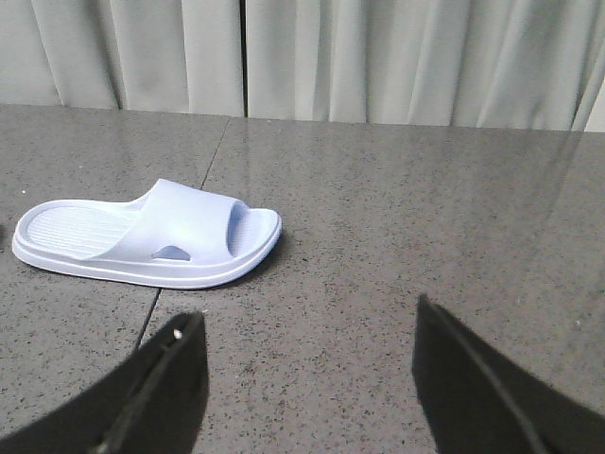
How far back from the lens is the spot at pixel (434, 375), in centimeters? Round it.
About 10cm
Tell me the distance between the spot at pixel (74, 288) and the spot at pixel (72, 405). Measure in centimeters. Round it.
About 36cm
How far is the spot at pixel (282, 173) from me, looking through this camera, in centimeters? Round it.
About 59cm
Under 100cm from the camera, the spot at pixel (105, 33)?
Yes
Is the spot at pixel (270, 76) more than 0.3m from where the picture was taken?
Yes
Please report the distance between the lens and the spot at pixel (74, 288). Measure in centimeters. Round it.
About 40cm
